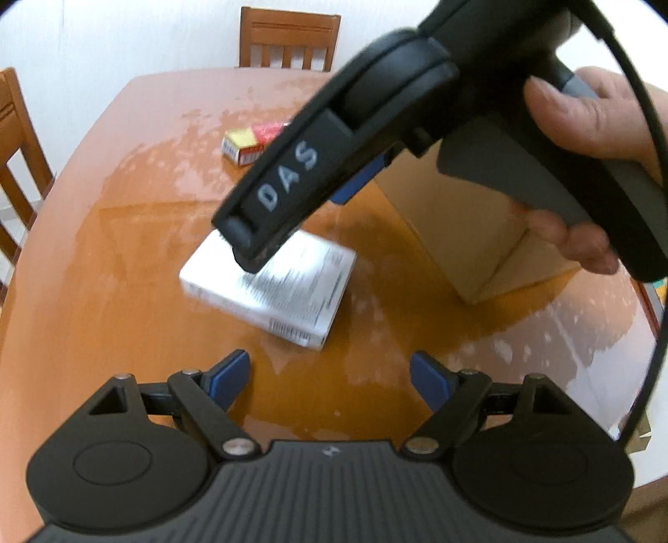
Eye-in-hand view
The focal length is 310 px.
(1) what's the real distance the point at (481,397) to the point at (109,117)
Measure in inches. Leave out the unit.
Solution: 20.5
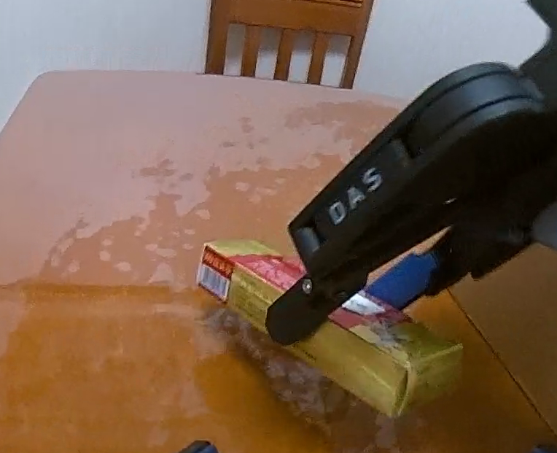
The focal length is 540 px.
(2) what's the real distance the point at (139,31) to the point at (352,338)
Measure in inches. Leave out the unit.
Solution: 44.1
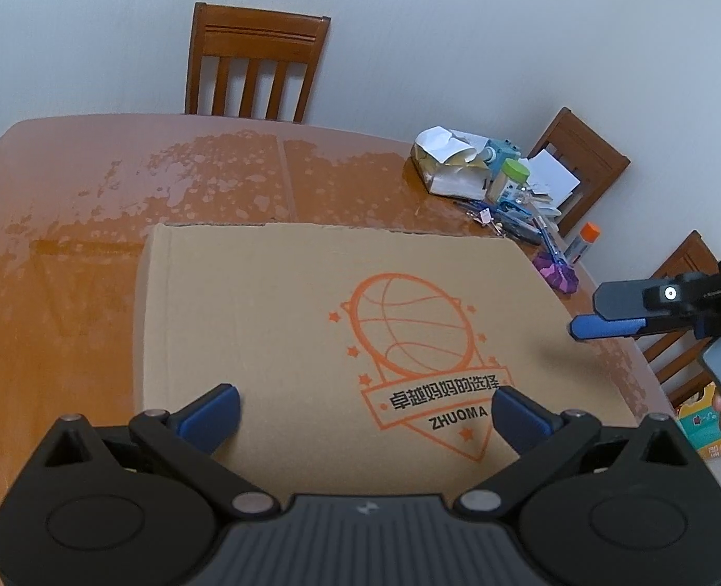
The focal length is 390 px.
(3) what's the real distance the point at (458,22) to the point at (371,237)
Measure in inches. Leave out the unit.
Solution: 43.4
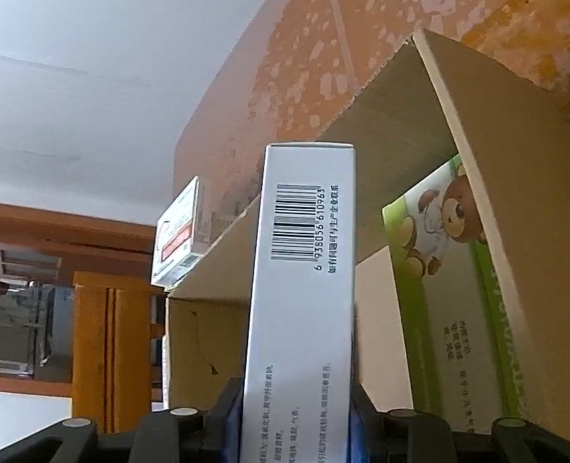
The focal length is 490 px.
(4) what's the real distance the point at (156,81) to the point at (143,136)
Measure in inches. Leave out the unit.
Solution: 11.7
